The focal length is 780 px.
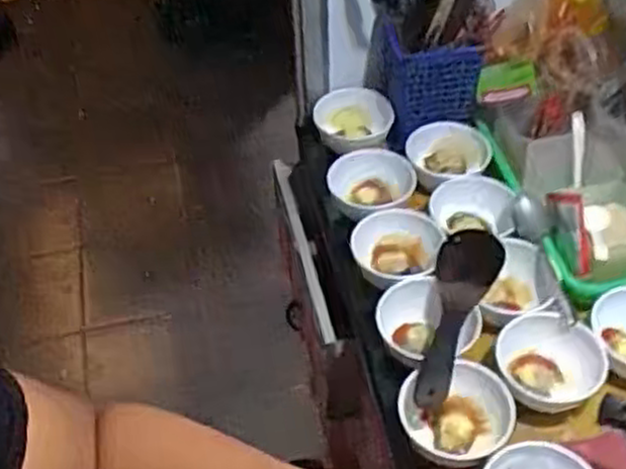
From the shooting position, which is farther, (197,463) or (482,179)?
(482,179)

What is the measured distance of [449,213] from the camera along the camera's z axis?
2.728 ft

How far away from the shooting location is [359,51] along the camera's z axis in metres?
0.900

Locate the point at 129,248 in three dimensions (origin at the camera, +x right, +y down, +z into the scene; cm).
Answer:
(-29.1, 2.2, 125.7)

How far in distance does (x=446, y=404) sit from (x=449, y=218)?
0.236 m

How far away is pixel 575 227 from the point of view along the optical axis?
73.3cm

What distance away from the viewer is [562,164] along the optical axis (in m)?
0.831

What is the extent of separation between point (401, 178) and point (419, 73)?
12.2 centimetres

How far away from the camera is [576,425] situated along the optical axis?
0.659m

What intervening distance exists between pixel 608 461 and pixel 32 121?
0.810 metres

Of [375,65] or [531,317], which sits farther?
[375,65]

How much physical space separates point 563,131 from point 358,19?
0.258 meters

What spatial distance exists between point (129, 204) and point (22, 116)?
0.217 meters

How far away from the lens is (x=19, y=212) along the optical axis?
1.218 m

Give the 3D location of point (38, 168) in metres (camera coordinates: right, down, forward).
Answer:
(-0.390, -0.094, 1.132)

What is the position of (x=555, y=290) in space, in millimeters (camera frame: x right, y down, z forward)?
(225, 52, 713)

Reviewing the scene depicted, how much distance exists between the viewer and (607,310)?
722 millimetres

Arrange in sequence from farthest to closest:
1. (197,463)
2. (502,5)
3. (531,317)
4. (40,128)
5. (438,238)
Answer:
(40,128) → (502,5) → (438,238) → (531,317) → (197,463)

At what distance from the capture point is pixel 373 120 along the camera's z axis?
928 millimetres

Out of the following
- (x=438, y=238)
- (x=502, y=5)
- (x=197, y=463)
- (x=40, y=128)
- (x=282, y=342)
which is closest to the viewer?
(x=197, y=463)

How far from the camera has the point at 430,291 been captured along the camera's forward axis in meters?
0.728

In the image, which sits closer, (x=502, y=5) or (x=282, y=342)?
(x=502, y=5)

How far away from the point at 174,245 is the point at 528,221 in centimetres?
61.9
